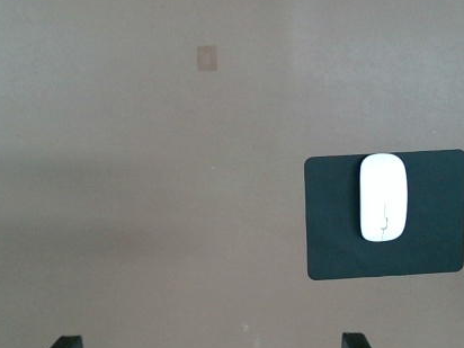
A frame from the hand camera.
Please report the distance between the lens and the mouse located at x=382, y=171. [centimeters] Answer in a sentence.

The mouse located at x=382, y=171 sits 54.2 centimeters from the camera.

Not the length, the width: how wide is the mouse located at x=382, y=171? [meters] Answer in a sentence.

The real-world width of the mouse located at x=382, y=171 is close to 0.060 meters.

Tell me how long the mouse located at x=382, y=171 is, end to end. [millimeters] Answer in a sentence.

The true length of the mouse located at x=382, y=171, not its pixel size, is 112 millimeters.

